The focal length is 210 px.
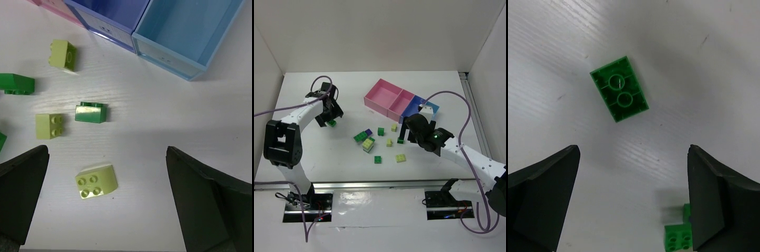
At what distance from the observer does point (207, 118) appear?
0.847ft

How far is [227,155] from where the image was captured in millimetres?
260

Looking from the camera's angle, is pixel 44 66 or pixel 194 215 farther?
pixel 44 66

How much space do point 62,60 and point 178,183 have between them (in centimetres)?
19.3

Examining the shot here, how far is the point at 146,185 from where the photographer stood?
27.4 centimetres

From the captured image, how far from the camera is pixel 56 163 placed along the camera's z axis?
0.933ft

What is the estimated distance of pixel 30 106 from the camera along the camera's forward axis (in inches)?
11.06

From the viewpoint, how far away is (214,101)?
25.6 cm

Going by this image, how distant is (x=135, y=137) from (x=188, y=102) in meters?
0.079

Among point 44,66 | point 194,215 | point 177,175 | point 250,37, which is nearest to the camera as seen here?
point 194,215

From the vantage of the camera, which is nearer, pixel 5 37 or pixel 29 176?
pixel 29 176

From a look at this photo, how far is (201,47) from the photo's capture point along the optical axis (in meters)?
0.248

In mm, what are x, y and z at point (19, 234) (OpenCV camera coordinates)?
(-56, 57, 105)

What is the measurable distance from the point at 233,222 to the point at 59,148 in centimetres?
24.9

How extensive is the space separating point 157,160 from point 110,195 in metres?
0.080

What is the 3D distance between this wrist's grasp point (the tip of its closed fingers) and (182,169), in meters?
0.057

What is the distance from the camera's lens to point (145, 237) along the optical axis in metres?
0.281

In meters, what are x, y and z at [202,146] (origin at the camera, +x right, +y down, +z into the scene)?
(0.095, 0.025, 0.262)

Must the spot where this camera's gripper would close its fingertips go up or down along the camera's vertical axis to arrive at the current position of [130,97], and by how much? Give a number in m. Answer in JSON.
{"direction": "up", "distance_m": 0.055}

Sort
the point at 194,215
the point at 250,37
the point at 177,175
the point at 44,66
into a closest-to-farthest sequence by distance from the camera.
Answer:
the point at 194,215, the point at 177,175, the point at 250,37, the point at 44,66

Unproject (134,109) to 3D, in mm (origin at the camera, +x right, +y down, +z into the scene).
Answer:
(10, -21, 266)

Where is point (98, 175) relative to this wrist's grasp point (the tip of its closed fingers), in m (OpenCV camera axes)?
(-0.020, 0.045, 0.112)

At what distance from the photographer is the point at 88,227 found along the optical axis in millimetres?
288

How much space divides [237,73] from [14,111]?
0.298 m

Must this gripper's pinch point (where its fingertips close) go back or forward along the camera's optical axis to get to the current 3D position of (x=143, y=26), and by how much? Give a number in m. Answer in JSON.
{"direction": "forward", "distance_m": 0.052}

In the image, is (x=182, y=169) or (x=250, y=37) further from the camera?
(x=250, y=37)

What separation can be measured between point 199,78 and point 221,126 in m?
0.065
